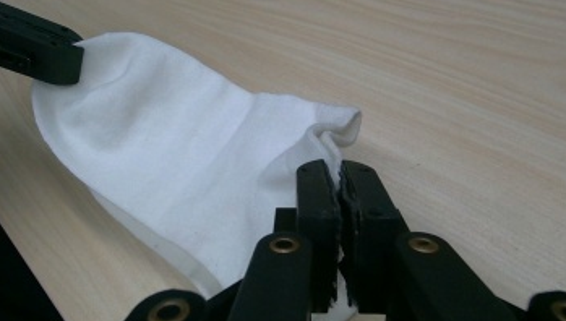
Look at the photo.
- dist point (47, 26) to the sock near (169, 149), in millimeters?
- about 85 mm
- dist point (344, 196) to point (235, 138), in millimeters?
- about 90 mm
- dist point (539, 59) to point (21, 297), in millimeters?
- about 366 mm
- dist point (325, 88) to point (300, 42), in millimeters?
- about 47 mm
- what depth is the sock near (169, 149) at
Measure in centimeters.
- about 17.5 cm
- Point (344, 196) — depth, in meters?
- about 0.089 m
